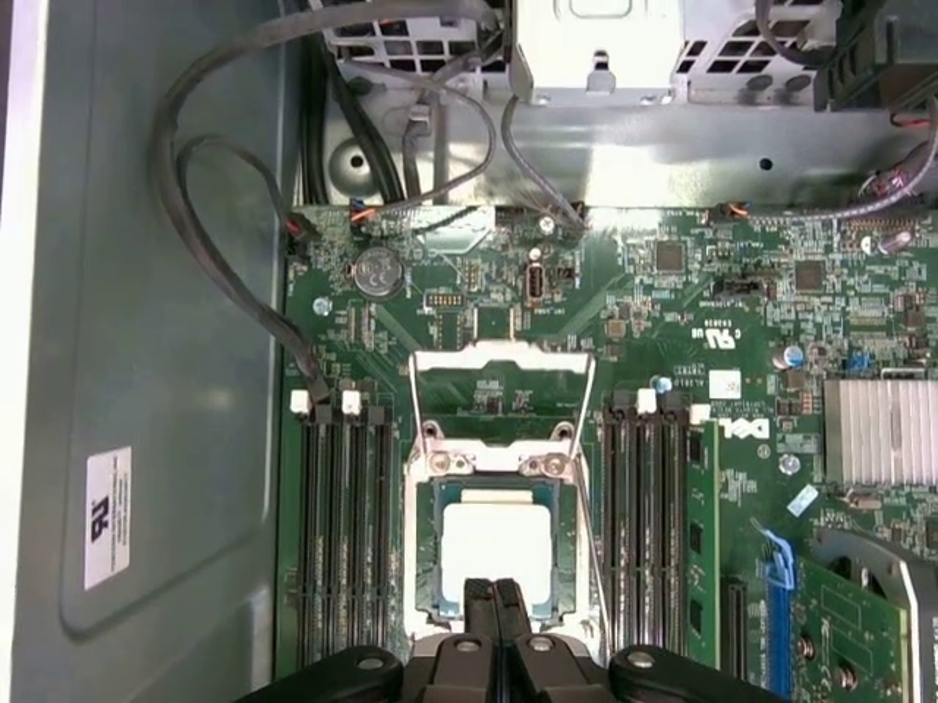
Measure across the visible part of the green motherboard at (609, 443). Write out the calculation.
Actual size: about 17.8 cm
Edge pixels: (605, 641), (614, 210)
Apparent size = sqrt((614 - 605)^2 + (641 - 210)^2) = 431 px
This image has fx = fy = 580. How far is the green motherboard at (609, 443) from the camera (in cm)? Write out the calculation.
Depth = focal length * actual size / apparent size = 580 * 17.8 / 431 = 24.0 cm
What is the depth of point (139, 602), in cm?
14.9
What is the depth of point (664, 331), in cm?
24.2
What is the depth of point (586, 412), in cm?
24.1
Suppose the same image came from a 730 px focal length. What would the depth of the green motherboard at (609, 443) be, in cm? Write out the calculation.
Depth = focal length * actual size / apparent size = 730 * 17.8 / 431 = 30.1 cm
